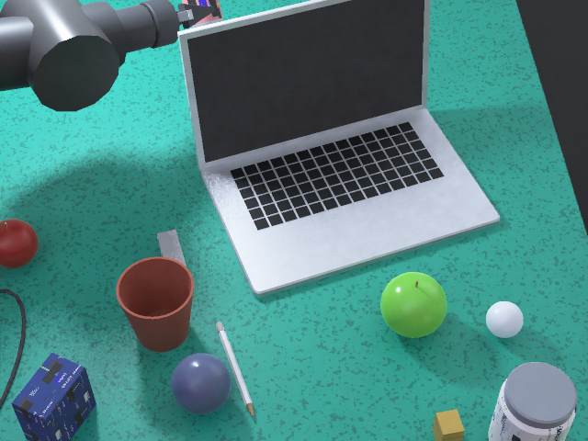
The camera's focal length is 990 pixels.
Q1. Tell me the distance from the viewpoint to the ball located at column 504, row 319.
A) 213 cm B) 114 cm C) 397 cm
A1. B

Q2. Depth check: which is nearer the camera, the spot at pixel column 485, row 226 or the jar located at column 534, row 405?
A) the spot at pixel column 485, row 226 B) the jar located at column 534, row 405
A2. B

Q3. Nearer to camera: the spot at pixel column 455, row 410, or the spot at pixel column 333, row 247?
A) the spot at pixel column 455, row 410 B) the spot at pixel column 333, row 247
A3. A

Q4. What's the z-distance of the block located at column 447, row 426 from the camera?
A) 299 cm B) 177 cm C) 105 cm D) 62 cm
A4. C

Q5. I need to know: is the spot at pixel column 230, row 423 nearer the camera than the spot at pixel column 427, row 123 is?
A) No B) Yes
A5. B

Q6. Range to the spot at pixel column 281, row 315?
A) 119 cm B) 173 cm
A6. A

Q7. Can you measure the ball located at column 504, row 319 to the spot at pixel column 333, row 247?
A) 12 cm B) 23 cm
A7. B

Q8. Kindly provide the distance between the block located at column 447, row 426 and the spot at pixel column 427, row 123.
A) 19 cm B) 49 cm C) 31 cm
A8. B

